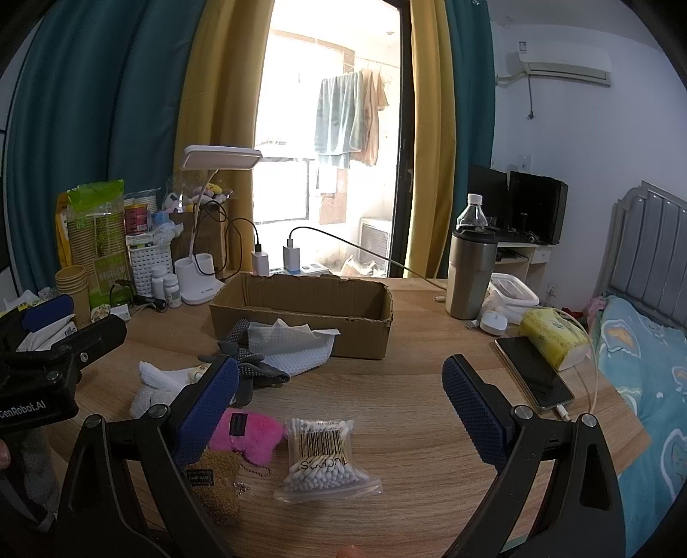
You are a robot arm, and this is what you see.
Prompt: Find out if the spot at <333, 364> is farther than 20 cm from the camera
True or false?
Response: True

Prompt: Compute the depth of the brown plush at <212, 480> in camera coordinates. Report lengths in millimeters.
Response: About 151 mm

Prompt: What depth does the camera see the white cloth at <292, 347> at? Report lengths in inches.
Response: About 12.4 in

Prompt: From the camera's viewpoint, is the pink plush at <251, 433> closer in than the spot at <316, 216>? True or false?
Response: True

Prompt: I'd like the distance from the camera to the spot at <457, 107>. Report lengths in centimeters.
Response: About 93.3 cm

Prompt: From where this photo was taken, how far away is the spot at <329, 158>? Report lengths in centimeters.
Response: About 174.9 cm

